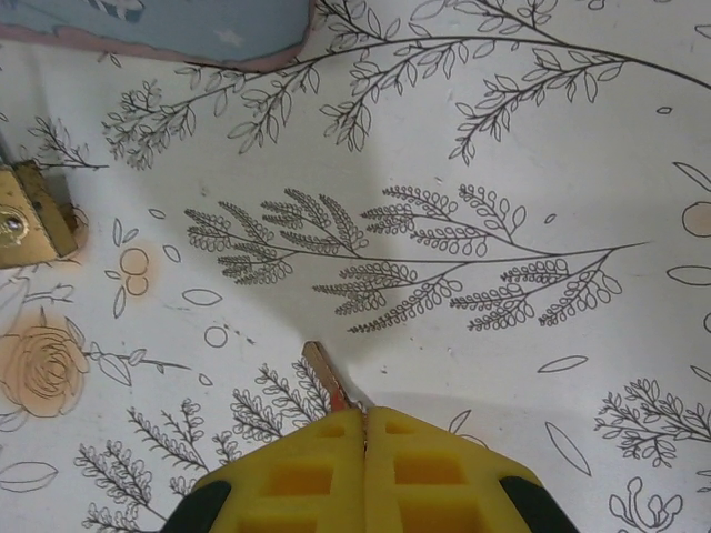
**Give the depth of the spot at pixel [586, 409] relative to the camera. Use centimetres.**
Depth: 9.5 cm.

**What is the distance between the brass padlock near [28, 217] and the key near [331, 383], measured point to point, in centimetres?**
~8.7 cm

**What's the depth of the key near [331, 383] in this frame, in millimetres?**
Close to 107 mm.

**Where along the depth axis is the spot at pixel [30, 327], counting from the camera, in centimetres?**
Roughly 12.5 cm from the viewpoint.

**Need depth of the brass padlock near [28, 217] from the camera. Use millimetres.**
I'd estimate 108 mm.

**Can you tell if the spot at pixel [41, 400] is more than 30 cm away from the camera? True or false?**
false

